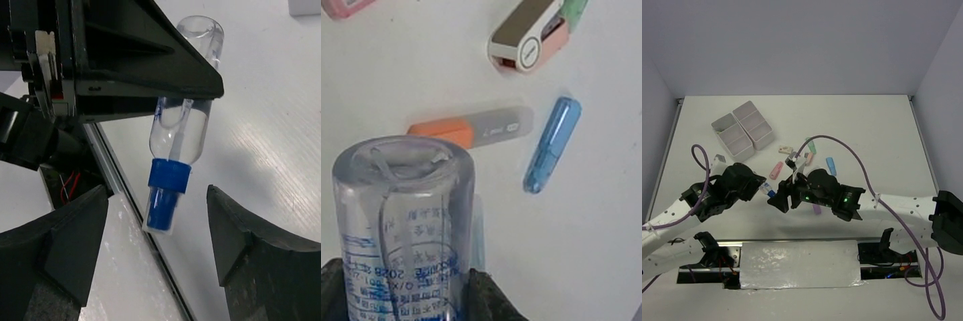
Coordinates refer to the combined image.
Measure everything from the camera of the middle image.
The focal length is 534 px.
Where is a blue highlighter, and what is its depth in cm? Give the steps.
Location: (553, 144)
Endpoints: (528, 192), (572, 99)
Span in pixels = √((572 − 528)² + (192 − 99)²) = 103 px
True span ≈ 8.5 cm
Depth = focal length × true span / span in pixels = 534 × 8.5 / 103 = 44.1 cm
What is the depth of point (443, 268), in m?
0.13
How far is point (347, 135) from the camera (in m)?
0.31
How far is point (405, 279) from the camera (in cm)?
12.9
